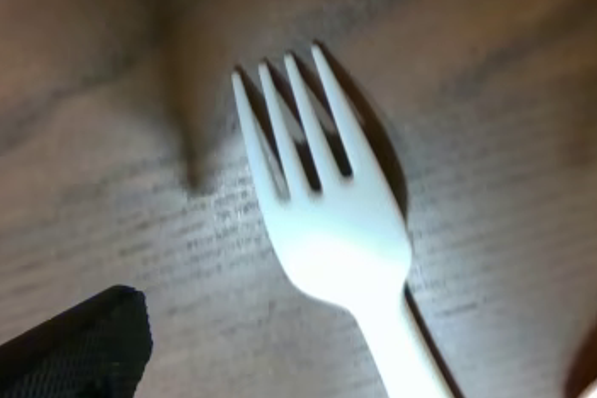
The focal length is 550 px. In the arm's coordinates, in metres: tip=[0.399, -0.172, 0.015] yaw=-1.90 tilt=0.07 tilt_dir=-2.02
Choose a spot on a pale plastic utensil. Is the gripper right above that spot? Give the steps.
Pale plastic utensil: pixel (337, 232)
Going straight down, the gripper lands at: (366, 278)
Error right in the image ≈ -0.006 m
Error up in the image ≈ 0.011 m
Image right, in the arm's axes = (cos(yaw), sin(yaw)) = (cos(-1.90), sin(-1.90)) = (-0.323, -0.946)
Image up, in the arm's axes = (-sin(yaw), cos(yaw)) = (0.946, -0.323)
Move = error right × image right + error up × image up = -0.006 × (-0.323, -0.946) + 0.011 × (0.946, -0.323) = (0.012, 0.002) m
Goal = tip + move = (0.399, -0.172) + (0.012, 0.002) = (0.411, -0.170) m
Length of the move = √(0.012² + 0.002²) = 0.012 m
Lined up (within 0.02 m)? 0.012 < 0.02, so yes
